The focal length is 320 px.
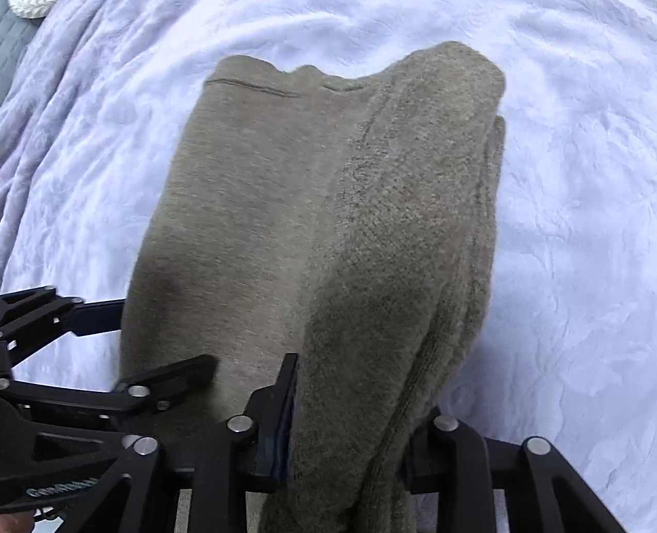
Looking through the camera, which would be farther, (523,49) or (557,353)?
(523,49)

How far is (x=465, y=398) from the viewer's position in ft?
0.411

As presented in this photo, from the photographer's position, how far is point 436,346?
7.2cm

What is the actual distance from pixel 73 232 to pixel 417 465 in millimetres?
357

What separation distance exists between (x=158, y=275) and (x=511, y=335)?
188 millimetres

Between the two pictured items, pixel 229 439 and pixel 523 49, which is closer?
pixel 229 439

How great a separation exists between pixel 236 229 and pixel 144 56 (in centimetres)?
28.3

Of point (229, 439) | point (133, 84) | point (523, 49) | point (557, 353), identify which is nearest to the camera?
point (229, 439)

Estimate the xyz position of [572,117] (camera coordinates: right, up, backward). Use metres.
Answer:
(0.138, 0.088, -0.126)

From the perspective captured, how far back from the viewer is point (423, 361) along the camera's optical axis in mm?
71

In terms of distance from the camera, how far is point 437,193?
6.8cm

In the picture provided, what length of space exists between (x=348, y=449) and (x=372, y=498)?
1.8 centimetres

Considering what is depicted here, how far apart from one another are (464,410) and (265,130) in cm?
18.6

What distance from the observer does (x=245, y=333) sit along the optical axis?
157 mm

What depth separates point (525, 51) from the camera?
0.139 meters

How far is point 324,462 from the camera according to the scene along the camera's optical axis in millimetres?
65

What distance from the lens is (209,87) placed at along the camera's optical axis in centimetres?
18.6

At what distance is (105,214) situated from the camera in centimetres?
22.8

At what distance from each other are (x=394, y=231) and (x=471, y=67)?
6.2cm

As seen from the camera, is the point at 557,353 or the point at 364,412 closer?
the point at 364,412

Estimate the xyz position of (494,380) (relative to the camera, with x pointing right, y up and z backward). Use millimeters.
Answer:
(75, -51, -123)

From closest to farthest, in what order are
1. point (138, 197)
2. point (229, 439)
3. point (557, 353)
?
point (229, 439) → point (557, 353) → point (138, 197)

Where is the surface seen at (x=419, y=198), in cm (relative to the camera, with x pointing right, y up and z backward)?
(2.1, 1.6, -6.8)
